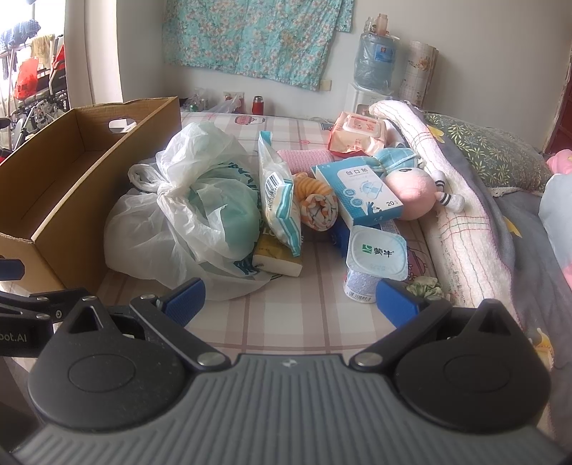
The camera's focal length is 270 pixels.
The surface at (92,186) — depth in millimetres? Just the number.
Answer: 236
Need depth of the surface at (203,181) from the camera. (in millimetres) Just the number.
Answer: 279
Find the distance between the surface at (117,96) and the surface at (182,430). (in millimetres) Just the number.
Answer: 1820
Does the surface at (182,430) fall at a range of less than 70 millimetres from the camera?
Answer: Yep
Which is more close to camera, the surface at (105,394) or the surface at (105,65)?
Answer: surface at (105,394)
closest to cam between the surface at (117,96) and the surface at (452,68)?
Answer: surface at (117,96)
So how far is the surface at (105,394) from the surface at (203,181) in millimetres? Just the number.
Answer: 260
